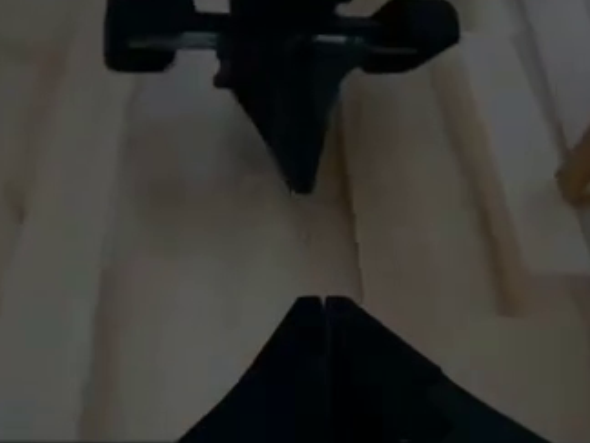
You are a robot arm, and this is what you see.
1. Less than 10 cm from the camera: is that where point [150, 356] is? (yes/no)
No
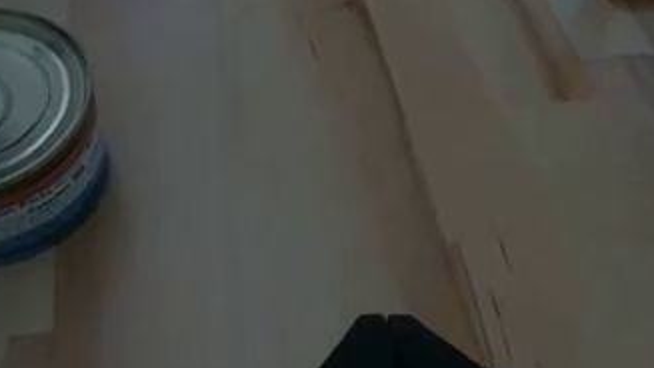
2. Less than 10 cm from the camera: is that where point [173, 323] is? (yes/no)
No
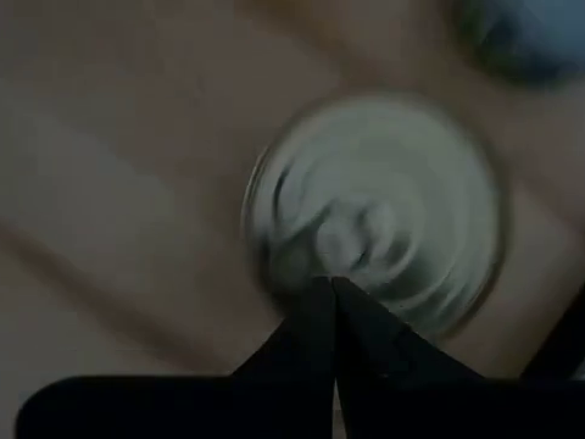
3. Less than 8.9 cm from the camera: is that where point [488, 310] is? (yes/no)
No
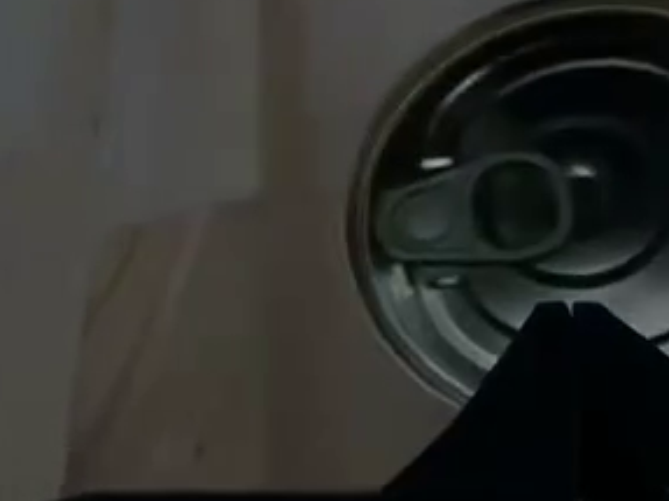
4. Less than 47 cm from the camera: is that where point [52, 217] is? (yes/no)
Yes
